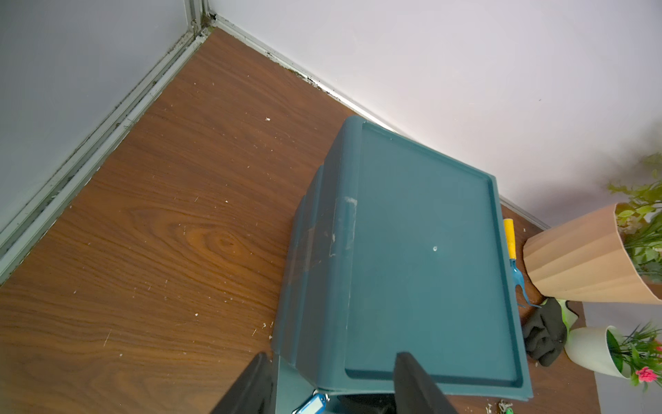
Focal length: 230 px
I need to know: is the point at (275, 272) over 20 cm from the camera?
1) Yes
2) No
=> 1)
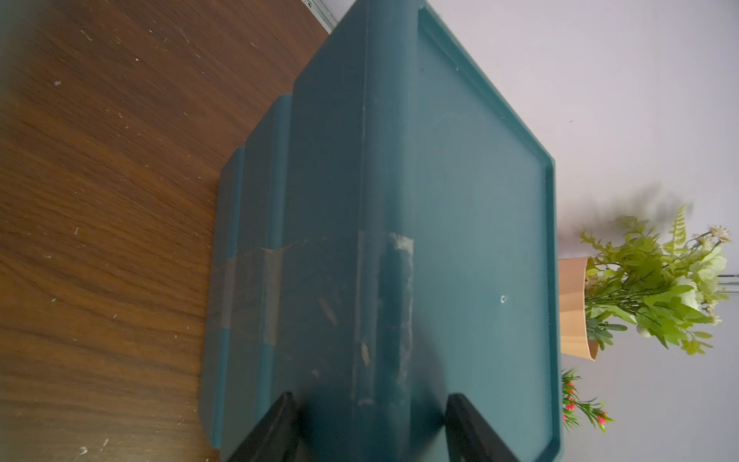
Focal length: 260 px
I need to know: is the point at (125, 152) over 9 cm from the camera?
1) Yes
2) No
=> 1)
